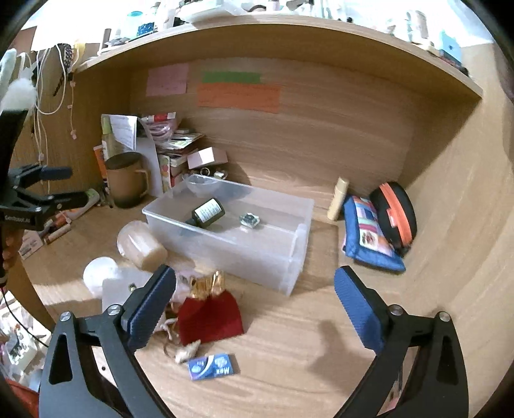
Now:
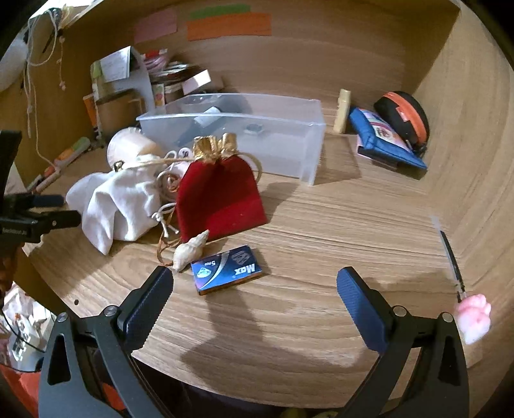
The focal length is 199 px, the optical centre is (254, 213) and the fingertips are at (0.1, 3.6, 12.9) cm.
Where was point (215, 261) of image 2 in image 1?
[203, 361]
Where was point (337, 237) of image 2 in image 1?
[296, 348]
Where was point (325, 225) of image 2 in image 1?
[289, 337]
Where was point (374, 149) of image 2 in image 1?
[355, 257]
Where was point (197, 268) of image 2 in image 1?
[191, 365]
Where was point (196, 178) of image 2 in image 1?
[192, 308]
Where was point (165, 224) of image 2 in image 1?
[170, 330]
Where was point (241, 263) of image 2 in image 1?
[220, 366]
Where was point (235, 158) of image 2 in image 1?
[222, 294]
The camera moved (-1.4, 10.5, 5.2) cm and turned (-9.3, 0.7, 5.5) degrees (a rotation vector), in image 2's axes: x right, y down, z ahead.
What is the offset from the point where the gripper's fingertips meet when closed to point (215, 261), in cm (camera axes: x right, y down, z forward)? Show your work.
In image 1: (203, 361)
Lens distortion: too large to triangulate
Estimated depth ≈ 14.4 cm
Right of the camera = (x - centre x) * depth / focal length = (215 - 254) * 14.4 / 199 = -2.8 cm
Down from the camera = (y - centre y) * depth / focal length = (261 - 213) * 14.4 / 199 = 3.5 cm
From the fingertips = (right, down, depth) - fingertips = (-2.8, 3.5, 14.4) - (0.1, 3.6, 12.9) = (-2.9, -0.1, 1.5) cm
Would the fingertips close on that exact spot? maybe
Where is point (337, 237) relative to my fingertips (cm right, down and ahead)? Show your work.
In image 1: (296, 348)
Lens distortion: too large to triangulate
Estimated depth ≈ 17.3 cm
Right of the camera ≈ 7.8 cm
Down from the camera ≈ 2.2 cm
From the fingertips = (right, down, depth) - fingertips = (7.8, 2.2, 17.3) - (0.1, 3.6, 12.9) = (7.7, -1.4, 4.4) cm
Would the fingertips close on that exact spot? no
